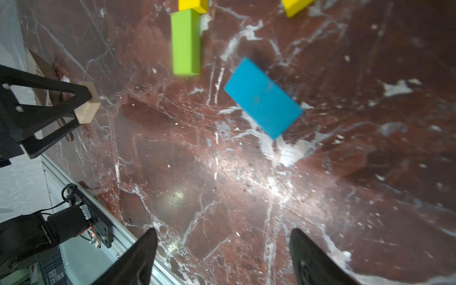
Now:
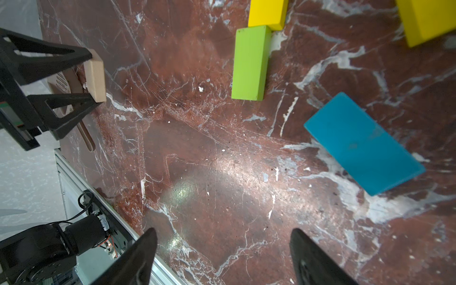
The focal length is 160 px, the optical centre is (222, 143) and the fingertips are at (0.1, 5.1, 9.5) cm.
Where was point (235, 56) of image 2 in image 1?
[172, 38]
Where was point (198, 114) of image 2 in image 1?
[154, 93]
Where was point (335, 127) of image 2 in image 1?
[245, 86]
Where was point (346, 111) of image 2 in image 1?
[250, 72]
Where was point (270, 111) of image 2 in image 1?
[206, 82]
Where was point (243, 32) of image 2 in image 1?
[176, 16]
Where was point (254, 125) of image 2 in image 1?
[196, 97]
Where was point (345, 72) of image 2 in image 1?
[252, 43]
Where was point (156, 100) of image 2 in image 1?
[122, 86]
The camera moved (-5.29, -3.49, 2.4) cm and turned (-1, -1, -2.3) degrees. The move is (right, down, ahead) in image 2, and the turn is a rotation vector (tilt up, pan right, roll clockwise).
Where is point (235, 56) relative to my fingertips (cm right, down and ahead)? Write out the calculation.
Match in image 1: (172, 38)
Lens distortion: small
With the camera's turn undone = (172, 38) rotated by (1, 1, 2.3) degrees = (179, 33)
Parallax in x = 179 − 235 = -56 px
Pixels from centre = 179 − 222 = -43 px
Depth = (focal length × move right − pixels from centre × move ahead) ÷ parallax = (160 × (-5.29) − (-43) × 2.4) ÷ (-56) = (-846.4 − (-103.2)) ÷ (-56) = -743.2 ÷ (-56) = 13.3 cm
Right of the camera ≈ 1.0 cm
Down from the camera ≈ -6.7 cm
From the fingertips = (right, down, depth) − fingertips = (1.0, -6.7, 13.3) − (0.1, 5.1, 9.5) = (0.9, -11.8, 3.8) cm
Between the fingers? no
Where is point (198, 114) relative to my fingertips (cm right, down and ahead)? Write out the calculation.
Match in image 1: (154, 93)
Lens distortion: small
With the camera's turn undone = (154, 93) rotated by (1, 1, 2.3) degrees = (159, 88)
Parallax in x = 159 − 198 = -39 px
Pixels from centre = 159 − 222 = -63 px
Depth = (focal length × move right − pixels from centre × move ahead) ÷ parallax = (160 × (-5.29) − (-63) × 2.4) ÷ (-39) = (-846.4 − (-151.2)) ÷ (-39) = -695.2 ÷ (-39) = 17.8 cm
Right of the camera ≈ -2.7 cm
Down from the camera ≈ -3.0 cm
From the fingertips = (right, down, depth) − fingertips = (-2.7, -3.0, 17.8) − (0.1, 5.1, 9.5) = (-2.8, -8.1, 8.3) cm
Between the fingers? no
